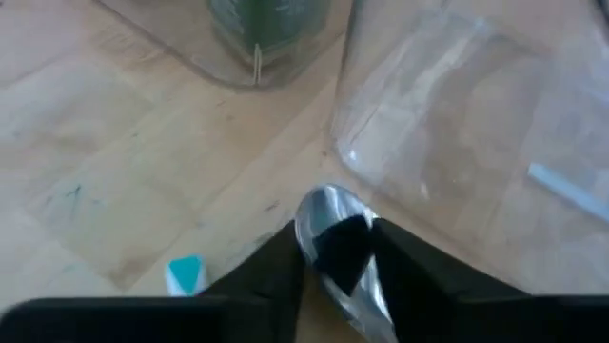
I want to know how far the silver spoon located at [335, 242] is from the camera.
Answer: 3.9 in
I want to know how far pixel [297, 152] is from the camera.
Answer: 4.9 in
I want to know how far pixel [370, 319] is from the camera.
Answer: 3.8 in
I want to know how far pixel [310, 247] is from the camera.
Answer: 3.8 in
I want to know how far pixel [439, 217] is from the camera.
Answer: 4.8 in
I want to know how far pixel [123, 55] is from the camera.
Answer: 5.1 in
